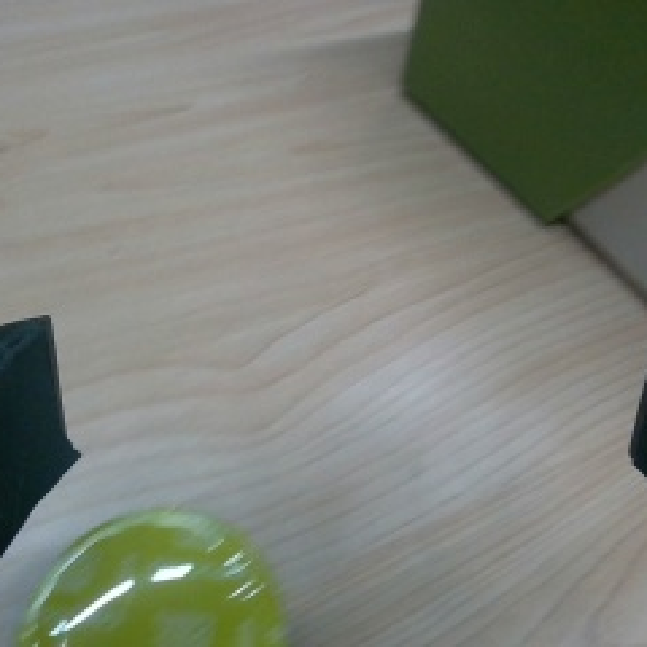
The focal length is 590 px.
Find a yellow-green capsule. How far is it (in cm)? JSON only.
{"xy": [152, 605], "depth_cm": 11.8}
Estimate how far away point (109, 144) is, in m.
0.275
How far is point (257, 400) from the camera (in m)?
0.192
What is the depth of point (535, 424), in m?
0.193
